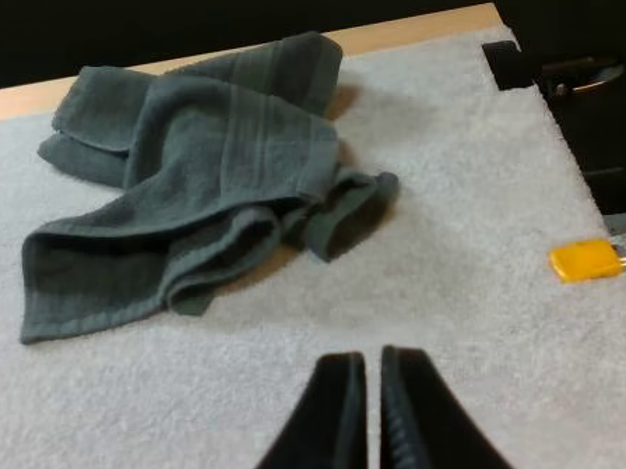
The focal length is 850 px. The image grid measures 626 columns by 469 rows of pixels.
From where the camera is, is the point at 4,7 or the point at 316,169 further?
the point at 4,7

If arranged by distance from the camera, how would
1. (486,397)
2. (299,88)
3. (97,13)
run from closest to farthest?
(486,397), (299,88), (97,13)

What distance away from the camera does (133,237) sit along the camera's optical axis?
0.530m

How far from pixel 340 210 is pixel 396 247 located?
1.67 inches

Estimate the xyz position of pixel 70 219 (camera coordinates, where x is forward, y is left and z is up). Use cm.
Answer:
(53.4, 15.1, 0.9)

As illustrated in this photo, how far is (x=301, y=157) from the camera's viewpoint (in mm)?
529

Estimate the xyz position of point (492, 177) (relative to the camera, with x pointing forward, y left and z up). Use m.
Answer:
(0.549, -0.116, 0.037)

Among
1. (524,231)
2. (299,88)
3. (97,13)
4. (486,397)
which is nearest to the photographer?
(486,397)

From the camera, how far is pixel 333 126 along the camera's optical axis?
568 millimetres

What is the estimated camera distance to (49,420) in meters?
0.459

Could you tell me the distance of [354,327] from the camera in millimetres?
472

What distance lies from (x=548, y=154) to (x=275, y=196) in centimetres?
18.7

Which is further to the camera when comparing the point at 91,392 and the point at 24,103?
the point at 24,103

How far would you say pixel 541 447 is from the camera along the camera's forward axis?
397 mm

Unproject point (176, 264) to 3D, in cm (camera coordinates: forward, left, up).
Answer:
(51.9, 8.3, -1.8)

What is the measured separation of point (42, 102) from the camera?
723mm

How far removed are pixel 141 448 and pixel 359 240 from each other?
178mm

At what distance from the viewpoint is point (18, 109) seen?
0.722 metres

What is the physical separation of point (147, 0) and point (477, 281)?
2.492ft

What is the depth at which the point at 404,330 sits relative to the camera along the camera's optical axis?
0.465 m

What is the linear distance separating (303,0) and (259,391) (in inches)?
29.07

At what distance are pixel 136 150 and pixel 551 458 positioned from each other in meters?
0.346

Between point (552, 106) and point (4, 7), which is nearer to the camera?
point (552, 106)
